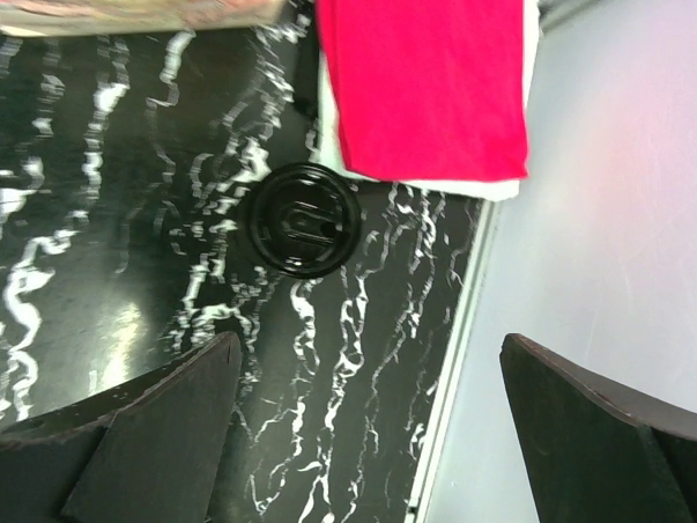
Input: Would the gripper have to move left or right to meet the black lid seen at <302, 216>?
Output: left
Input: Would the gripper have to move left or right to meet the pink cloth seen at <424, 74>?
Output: right
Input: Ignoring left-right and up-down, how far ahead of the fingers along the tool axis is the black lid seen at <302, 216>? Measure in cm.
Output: 19.5 cm
